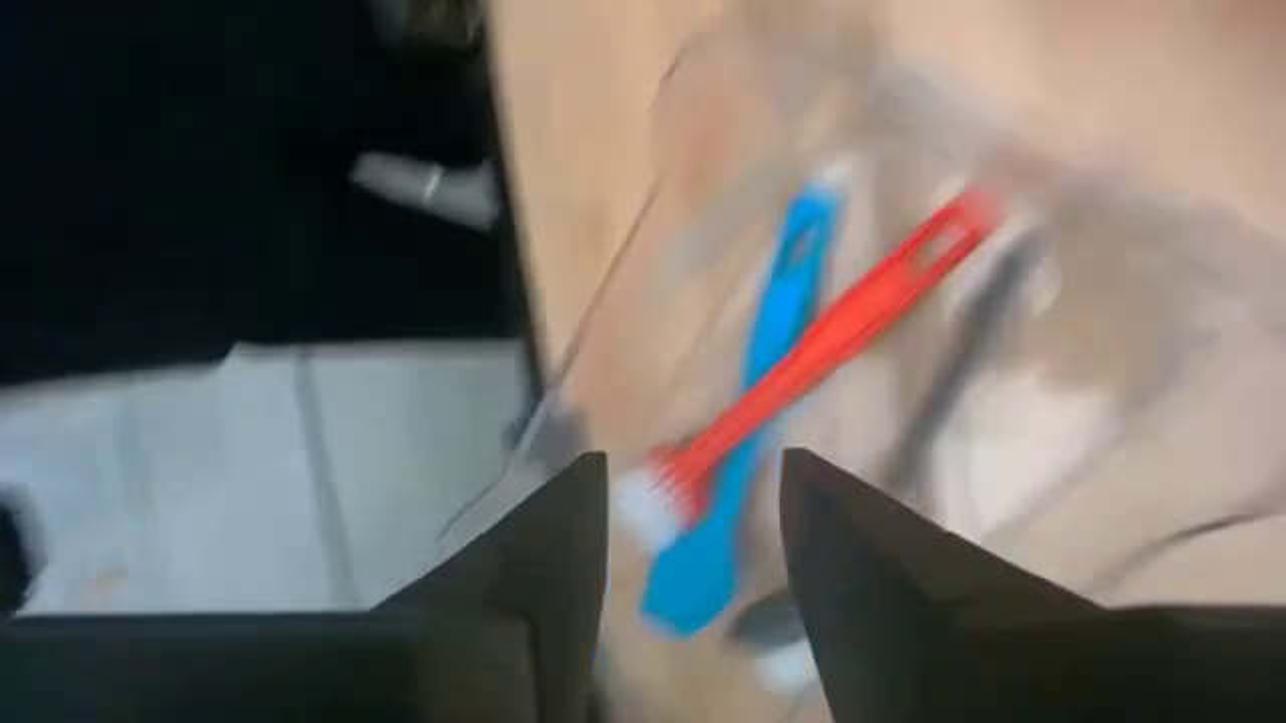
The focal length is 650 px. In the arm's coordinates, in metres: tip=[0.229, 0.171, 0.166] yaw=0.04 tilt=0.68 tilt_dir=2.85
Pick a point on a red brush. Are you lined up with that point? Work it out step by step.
Red brush: pixel (824, 344)
Where the gripper would land if lowered vertically: (944, 358)
Error right in the image: about -0.045 m
Error up in the image: about 0.003 m
Image right, in the arm's axes = (cos(yaw), sin(yaw)) = (cos(0.04), sin(0.04)) = (0.999, 0.040)
Image up, in the arm's axes = (-sin(yaw), cos(yaw)) = (-0.040, 0.999)
Move = error right * image right + error up * image up = -0.045 * (0.999, 0.040) + 0.003 * (-0.040, 0.999) = (-0.045, 0.001) m
Target = tip + move = (0.229, 0.171) + (-0.045, 0.001) = (0.184, 0.172) m
Distance to move = sqrt((-0.045)^2 + 0.001^2) = 0.045 m
Lined up (within 0.02 m)? 0.045 >= 0.02, so no
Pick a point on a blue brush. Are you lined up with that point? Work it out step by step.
Blue brush: pixel (696, 575)
Where the gripper would land if lowered vertically: (944, 358)
Error right in the image: about -0.099 m
Error up in the image: about -0.112 m
Image right, in the arm's axes = (cos(yaw), sin(yaw)) = (cos(0.04), sin(0.04)) = (0.999, 0.040)
Image up, in the arm's axes = (-sin(yaw), cos(yaw)) = (-0.040, 0.999)
Move = error right * image right + error up * image up = -0.099 * (0.999, 0.040) + (-0.112) * (-0.040, 0.999) = (-0.094, -0.116) m
Target = tip + move = (0.229, 0.171) + (-0.094, -0.116) = (0.135, 0.055) m
Distance to move = sqrt((-0.094)^2 + (-0.116)^2) = 0.149 m
Lined up (within 0.02 m)? 0.149 >= 0.02, so no
